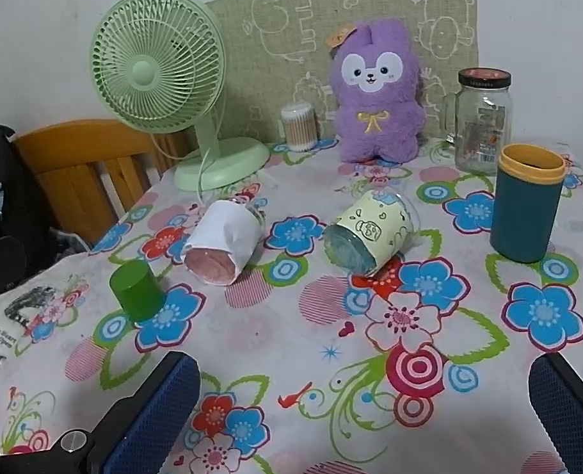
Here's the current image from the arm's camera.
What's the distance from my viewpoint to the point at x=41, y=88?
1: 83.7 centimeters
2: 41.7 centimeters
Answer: 1: 83.7 centimeters
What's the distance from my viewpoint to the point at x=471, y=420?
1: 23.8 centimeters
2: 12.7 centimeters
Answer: 1: 23.8 centimeters
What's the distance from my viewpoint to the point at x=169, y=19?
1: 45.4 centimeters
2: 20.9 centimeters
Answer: 1: 45.4 centimeters
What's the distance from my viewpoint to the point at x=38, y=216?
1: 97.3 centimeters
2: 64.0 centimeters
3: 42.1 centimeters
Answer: 1: 97.3 centimeters
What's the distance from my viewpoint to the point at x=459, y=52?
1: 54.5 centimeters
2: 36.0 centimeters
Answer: 1: 54.5 centimeters
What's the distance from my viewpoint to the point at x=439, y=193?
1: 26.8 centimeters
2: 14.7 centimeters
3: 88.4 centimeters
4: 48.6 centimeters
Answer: 4: 48.6 centimeters
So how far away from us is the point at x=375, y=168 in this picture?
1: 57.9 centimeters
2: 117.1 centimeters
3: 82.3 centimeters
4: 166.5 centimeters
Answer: 1: 57.9 centimeters
